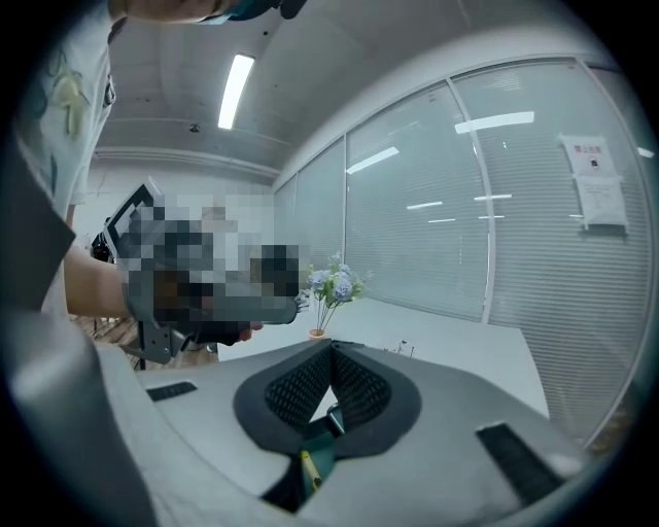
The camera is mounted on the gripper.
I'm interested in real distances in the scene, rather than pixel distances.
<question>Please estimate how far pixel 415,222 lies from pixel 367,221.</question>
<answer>1.3 feet.</answer>
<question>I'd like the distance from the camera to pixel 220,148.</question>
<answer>7.7 feet.</answer>
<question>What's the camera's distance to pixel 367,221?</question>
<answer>4.0 feet.</answer>
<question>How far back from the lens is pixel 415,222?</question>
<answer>3.0 feet.</answer>
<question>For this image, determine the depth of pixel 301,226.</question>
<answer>7.0 feet.</answer>
